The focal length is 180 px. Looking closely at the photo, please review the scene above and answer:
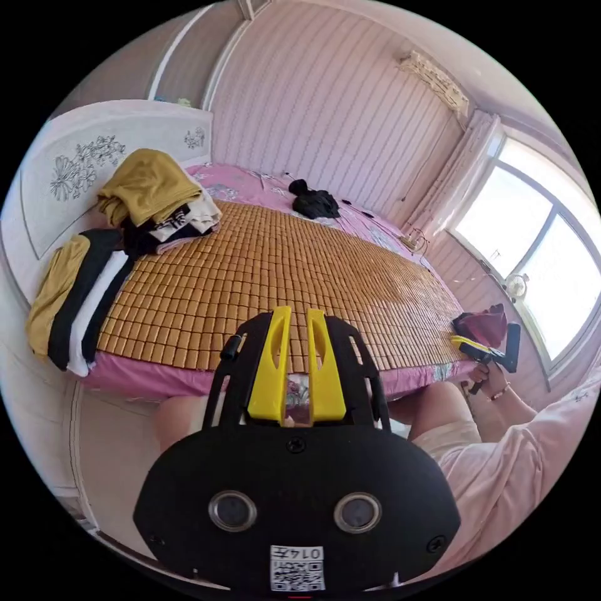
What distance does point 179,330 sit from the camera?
0.939 ft

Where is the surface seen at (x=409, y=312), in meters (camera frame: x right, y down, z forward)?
(0.415, 0.020, 0.616)

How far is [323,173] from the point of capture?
143.3 centimetres

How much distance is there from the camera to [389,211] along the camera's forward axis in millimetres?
1769

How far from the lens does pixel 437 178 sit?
1.34 metres

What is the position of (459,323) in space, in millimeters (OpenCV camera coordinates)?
(798, 83, 687)

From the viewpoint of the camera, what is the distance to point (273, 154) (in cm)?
125.0

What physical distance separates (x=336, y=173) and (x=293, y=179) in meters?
0.44

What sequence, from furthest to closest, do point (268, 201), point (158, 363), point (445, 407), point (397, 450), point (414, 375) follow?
point (268, 201) → point (414, 375) → point (445, 407) → point (158, 363) → point (397, 450)

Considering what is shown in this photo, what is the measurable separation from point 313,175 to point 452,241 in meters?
1.60

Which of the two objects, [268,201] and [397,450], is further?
[268,201]

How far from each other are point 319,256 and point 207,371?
0.52m

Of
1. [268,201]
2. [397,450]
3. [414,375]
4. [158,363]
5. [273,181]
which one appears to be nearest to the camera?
[397,450]

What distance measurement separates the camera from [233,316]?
0.34 meters

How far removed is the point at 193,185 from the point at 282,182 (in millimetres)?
1141

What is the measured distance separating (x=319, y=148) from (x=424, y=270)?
1405mm

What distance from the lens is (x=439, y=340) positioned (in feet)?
1.92

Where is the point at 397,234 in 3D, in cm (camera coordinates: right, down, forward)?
(89.9, -68.4, 144.7)

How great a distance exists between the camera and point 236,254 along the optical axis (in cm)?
47.5

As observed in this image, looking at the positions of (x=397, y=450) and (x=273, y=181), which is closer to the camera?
(x=397, y=450)

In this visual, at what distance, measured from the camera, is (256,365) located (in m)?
0.08

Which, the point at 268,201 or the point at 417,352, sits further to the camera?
the point at 268,201

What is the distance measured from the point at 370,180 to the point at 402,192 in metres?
0.44
